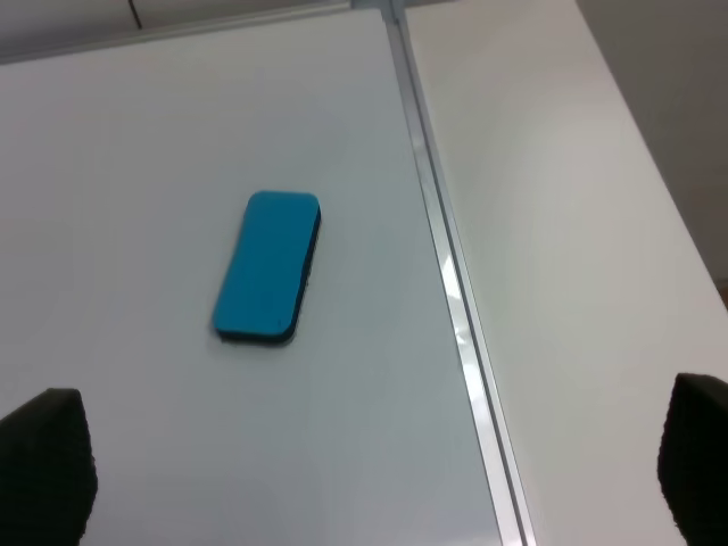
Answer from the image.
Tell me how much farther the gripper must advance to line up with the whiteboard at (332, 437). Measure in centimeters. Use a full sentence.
For the fingertips to be even with the whiteboard at (332, 437), the arm must advance 21.9 centimeters.
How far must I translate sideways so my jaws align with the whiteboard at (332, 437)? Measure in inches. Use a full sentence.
Laterally, the whiteboard at (332, 437) lies away from the gripper tips by 0.6 inches left.
